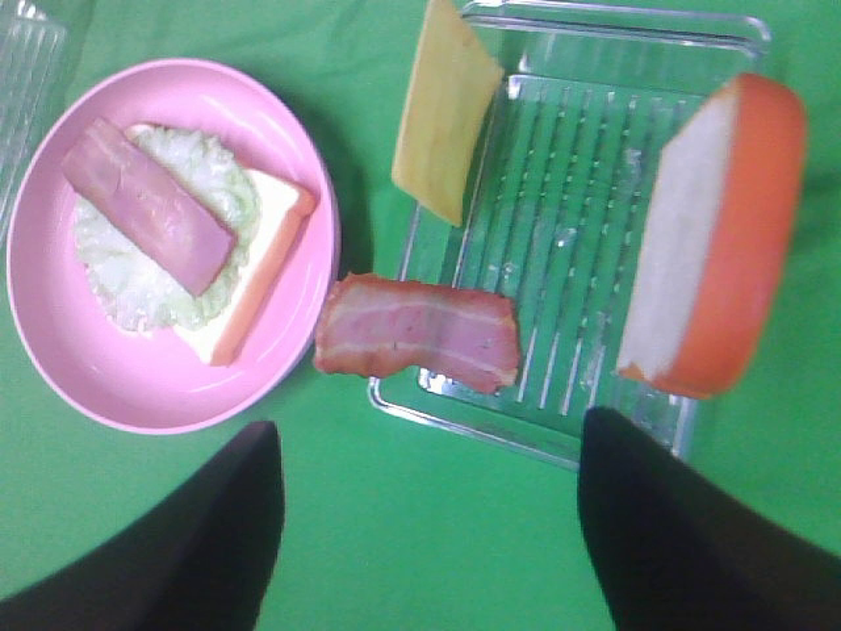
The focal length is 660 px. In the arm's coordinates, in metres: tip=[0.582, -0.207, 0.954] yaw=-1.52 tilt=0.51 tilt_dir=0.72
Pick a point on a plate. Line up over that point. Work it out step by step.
Plate: at (145, 384)
Where the gripper would land: (549, 367)
Error right in the picture: about -0.227 m
Error up in the picture: about -0.016 m
Picture right, in the arm's axes = (cos(yaw), sin(yaw)) = (cos(-1.52), sin(-1.52)) = (0.051, -0.999)
Picture up, in the arm's axes = (-sin(yaw), cos(yaw)) = (0.999, 0.051)
Move = error right * picture right + error up * picture up = -0.227 * (0.051, -0.999) + (-0.016) * (0.999, 0.051) = (-0.028, 0.226) m
Target = tip + move = (0.582, -0.207) + (-0.028, 0.226) = (0.554, 0.019) m
Distance to move = sqrt((-0.028)^2 + 0.226^2) = 0.228 m
Lined up before the move (within 0.02 m)? 0.228 >= 0.02, so no
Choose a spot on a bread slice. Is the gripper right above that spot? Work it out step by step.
Bread slice: at (719, 220)
Where the gripper would land: (549, 367)
Error right in the picture: about 0.060 m
Error up in the picture: about 0.053 m
Picture right, in the arm's axes = (cos(yaw), sin(yaw)) = (cos(-1.52), sin(-1.52)) = (0.051, -0.999)
Picture up, in the arm's axes = (-sin(yaw), cos(yaw)) = (0.999, 0.051)
Move = error right * picture right + error up * picture up = 0.060 * (0.051, -0.999) + 0.053 * (0.999, 0.051) = (0.056, -0.057) m
Target = tip + move = (0.582, -0.207) + (0.056, -0.057) = (0.638, -0.264) m
Distance to move = sqrt(0.056^2 + (-0.057)^2) = 0.080 m
Lined up (within 0.02 m)? 0.080 >= 0.02, so no
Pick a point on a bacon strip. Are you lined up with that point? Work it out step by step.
Bacon strip: at (381, 327)
Where the gripper would land: (549, 367)
Error right in the picture: about -0.066 m
Error up in the picture: about 0.019 m
Picture right, in the arm's axes = (cos(yaw), sin(yaw)) = (cos(-1.52), sin(-1.52)) = (0.051, -0.999)
Picture up, in the arm's axes = (-sin(yaw), cos(yaw)) = (0.999, 0.051)
Move = error right * picture right + error up * picture up = -0.066 * (0.051, -0.999) + 0.019 * (0.999, 0.051) = (0.016, 0.067) m
Target = tip + move = (0.582, -0.207) + (0.016, 0.067) = (0.598, -0.140) m
Distance to move = sqrt(0.016^2 + 0.067^2) = 0.069 m
Lined up (within 0.02 m)? 0.069 >= 0.02, so no
